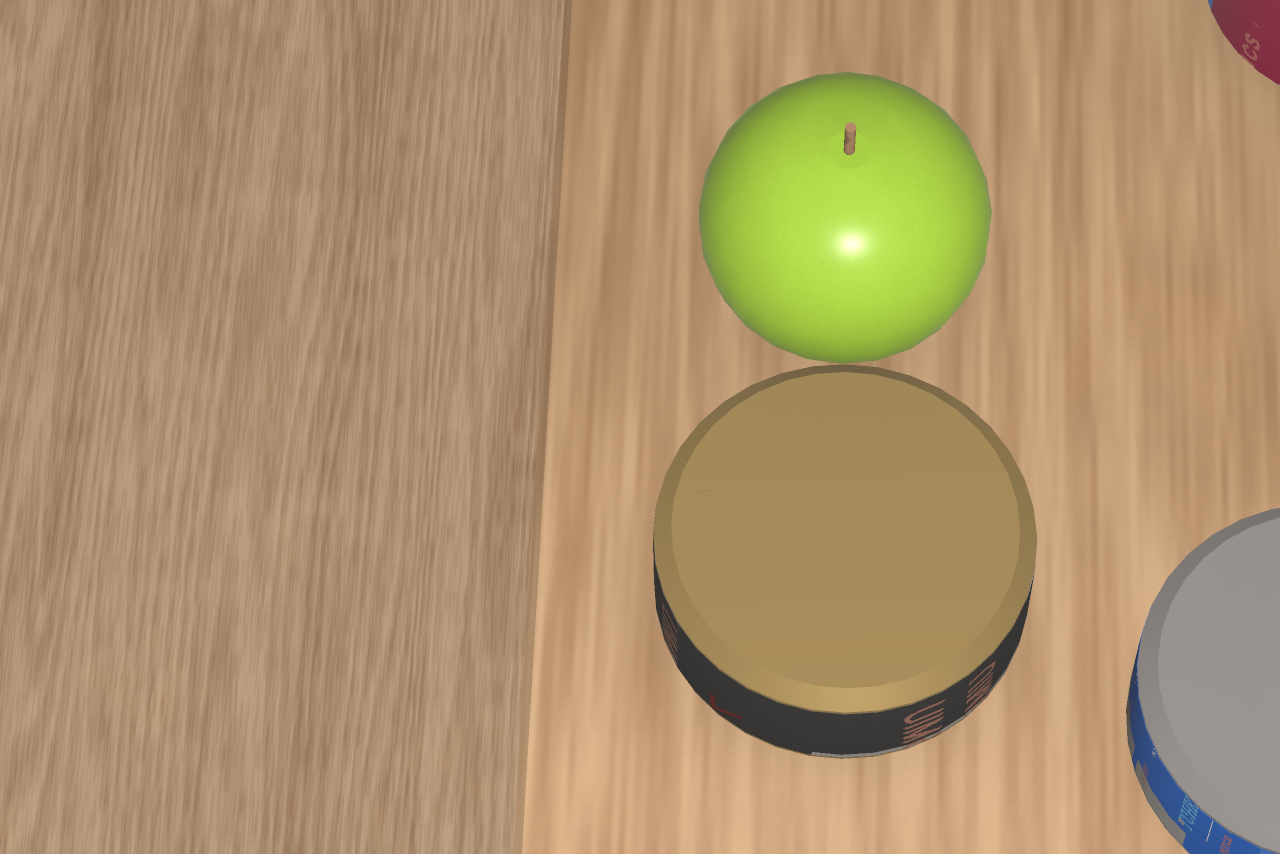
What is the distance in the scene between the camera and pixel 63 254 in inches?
73.54

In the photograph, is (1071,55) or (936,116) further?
(1071,55)

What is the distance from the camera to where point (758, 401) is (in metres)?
0.925

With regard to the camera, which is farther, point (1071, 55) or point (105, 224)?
point (105, 224)

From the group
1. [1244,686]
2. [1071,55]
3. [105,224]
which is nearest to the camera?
[1244,686]

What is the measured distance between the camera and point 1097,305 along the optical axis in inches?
38.35

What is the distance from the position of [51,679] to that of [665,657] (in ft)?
2.890

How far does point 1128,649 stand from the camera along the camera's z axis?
3.067 ft

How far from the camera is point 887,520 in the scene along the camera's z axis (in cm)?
91.1

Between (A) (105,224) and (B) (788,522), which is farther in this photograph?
(A) (105,224)

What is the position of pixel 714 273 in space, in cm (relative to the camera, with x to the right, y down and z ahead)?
(1.7, -3.5, 94.4)

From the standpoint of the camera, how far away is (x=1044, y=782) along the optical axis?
921mm

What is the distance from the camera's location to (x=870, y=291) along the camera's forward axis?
0.922m

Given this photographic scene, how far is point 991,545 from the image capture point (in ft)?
2.980

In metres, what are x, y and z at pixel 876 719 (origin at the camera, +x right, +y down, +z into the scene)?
(0.052, 0.064, 0.900)

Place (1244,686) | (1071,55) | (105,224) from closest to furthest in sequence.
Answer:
(1244,686) → (1071,55) → (105,224)

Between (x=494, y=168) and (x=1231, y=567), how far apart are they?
39.78 inches

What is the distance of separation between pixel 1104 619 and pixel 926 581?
2.18 inches

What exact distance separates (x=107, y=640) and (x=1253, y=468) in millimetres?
912

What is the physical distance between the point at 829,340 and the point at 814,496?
1.58 inches

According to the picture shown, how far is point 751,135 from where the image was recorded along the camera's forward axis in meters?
0.933

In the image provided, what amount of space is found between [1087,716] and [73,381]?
0.981m

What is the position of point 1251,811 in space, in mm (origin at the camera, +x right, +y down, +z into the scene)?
(130, 82, 880)
